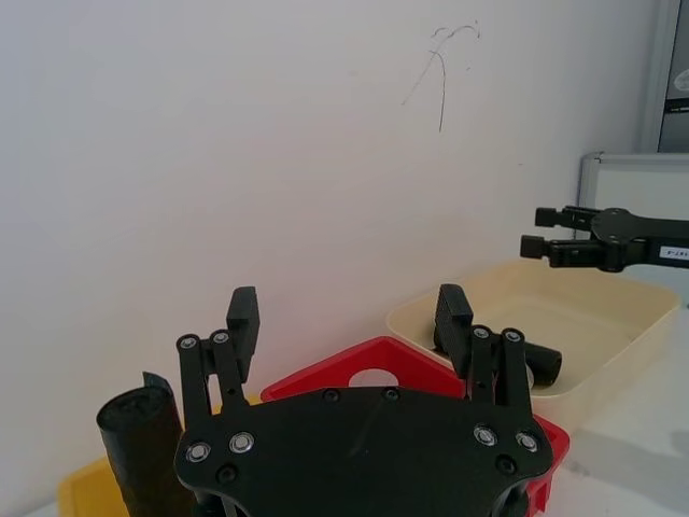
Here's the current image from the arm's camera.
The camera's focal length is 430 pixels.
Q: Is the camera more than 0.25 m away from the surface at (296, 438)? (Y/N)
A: N.
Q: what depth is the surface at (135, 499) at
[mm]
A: Around 287 mm.
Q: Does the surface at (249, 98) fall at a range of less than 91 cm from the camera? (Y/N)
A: Y.
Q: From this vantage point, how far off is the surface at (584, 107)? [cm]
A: Around 88.9 cm.
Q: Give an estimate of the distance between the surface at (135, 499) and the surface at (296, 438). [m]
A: Around 0.250 m.
